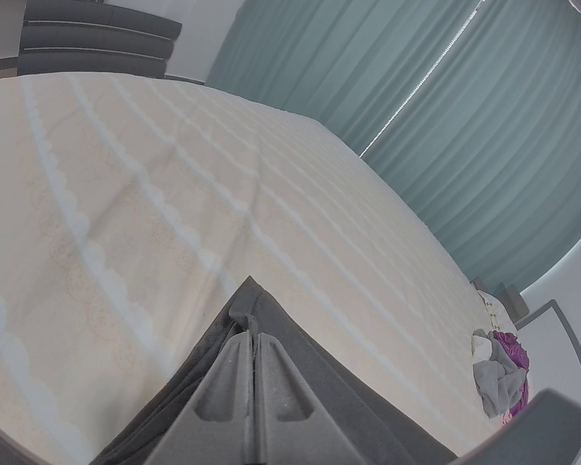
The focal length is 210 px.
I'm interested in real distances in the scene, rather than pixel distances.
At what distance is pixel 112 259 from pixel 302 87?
1846 mm

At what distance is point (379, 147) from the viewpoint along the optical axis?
1.415 metres

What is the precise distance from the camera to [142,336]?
0.103 meters

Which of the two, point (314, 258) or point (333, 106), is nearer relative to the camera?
point (314, 258)

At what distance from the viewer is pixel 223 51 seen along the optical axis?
1.647m

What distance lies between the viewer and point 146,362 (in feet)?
0.315

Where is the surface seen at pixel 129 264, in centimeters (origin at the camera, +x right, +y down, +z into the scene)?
(-11.4, 2.3, 12.4)

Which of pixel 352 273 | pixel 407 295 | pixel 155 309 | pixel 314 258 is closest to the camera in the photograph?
pixel 155 309

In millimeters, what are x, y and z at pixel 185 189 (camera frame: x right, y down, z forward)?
(-109, -46, 204)

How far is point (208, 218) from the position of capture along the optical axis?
0.198 m

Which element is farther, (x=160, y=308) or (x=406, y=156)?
(x=406, y=156)

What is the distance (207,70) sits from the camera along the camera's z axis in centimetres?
175.2

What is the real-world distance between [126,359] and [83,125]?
26.1cm

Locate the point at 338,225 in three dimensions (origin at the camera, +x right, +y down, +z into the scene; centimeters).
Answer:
(8.2, -1.2, 36.8)

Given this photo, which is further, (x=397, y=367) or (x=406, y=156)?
(x=406, y=156)

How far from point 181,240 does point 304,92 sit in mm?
1775

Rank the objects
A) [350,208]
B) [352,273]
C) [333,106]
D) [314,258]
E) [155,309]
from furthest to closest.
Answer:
1. [333,106]
2. [350,208]
3. [352,273]
4. [314,258]
5. [155,309]

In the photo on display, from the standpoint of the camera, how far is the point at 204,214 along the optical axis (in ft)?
0.653

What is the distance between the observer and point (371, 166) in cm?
148.4

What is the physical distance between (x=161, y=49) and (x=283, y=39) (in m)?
1.014

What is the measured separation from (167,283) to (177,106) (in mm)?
347

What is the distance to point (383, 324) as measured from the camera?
272mm

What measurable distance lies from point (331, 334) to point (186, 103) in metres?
0.460
